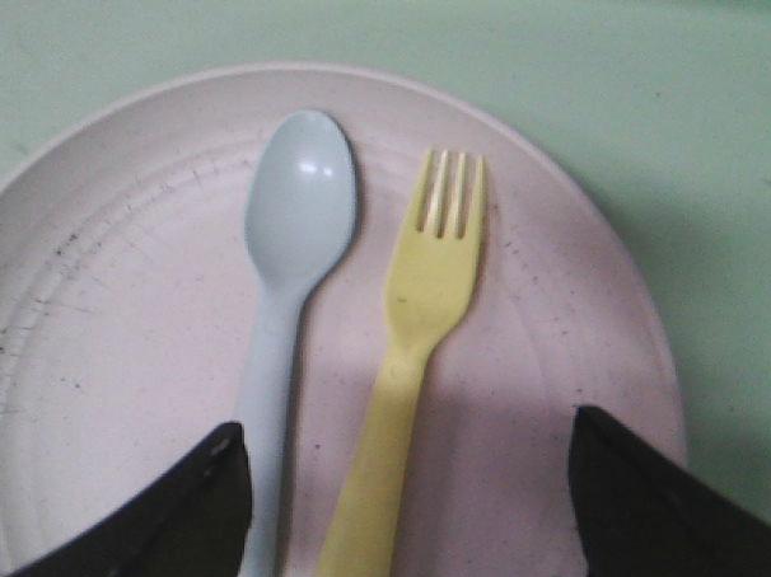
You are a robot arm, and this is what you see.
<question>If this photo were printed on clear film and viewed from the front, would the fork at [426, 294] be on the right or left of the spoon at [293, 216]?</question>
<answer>Right</answer>
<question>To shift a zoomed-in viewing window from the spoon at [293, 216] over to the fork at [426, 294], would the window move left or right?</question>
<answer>Right</answer>
